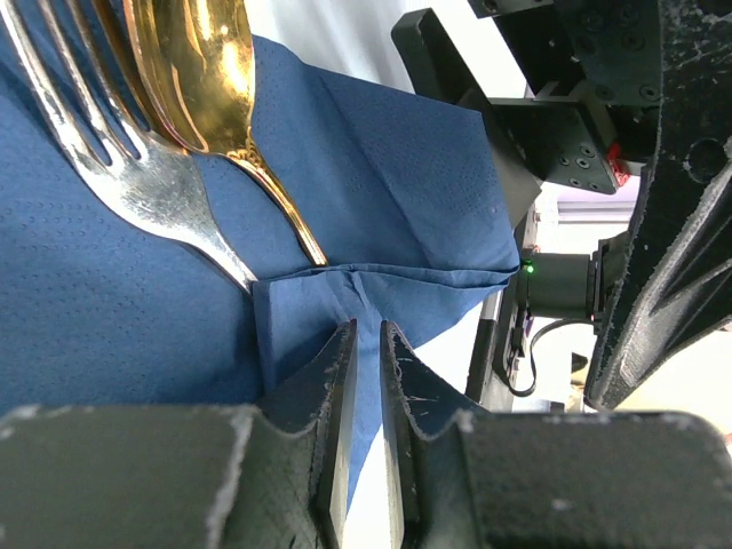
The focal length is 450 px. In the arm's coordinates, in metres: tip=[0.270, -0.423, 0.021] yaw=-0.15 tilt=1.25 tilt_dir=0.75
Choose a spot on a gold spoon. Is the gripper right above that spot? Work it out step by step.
Gold spoon: at (191, 45)
Going straight down, the gripper lands at: (333, 328)
Gap right in the picture ≈ -0.068 m
Gap up in the picture ≈ 0.067 m
Picture right, in the arm's axes = (cos(yaw), sin(yaw)) = (cos(-0.15), sin(-0.15)) = (0.989, -0.149)
Picture up, in the arm's axes = (-sin(yaw), cos(yaw)) = (0.149, 0.989)
Move = gap right * picture right + gap up * picture up = -0.068 * (0.989, -0.149) + 0.067 * (0.149, 0.989) = (-0.057, 0.076) m
New position = tip + move = (0.270, -0.423) + (-0.057, 0.076) = (0.213, -0.347) m
Length of the move = sqrt((-0.057)^2 + 0.076^2) = 0.095 m
Lined up (within 0.02 m)? 0.095 >= 0.02, so no
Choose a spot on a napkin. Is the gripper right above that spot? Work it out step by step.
Napkin: at (116, 317)
Going straight down, the gripper lands at: (333, 328)
Gap right in the picture ≈ -0.077 m
Gap up in the picture ≈ 0.014 m
Picture right, in the arm's axes = (cos(yaw), sin(yaw)) = (cos(-0.15), sin(-0.15)) = (0.989, -0.149)
Picture up, in the arm's axes = (-sin(yaw), cos(yaw)) = (0.149, 0.989)
Move = gap right * picture right + gap up * picture up = -0.077 * (0.989, -0.149) + 0.014 * (0.149, 0.989) = (-0.074, 0.025) m
New position = tip + move = (0.270, -0.423) + (-0.074, 0.025) = (0.196, -0.398) m
Length of the move = sqrt((-0.074)^2 + 0.025^2) = 0.078 m
Lined up (within 0.02 m)? 0.078 >= 0.02, so no
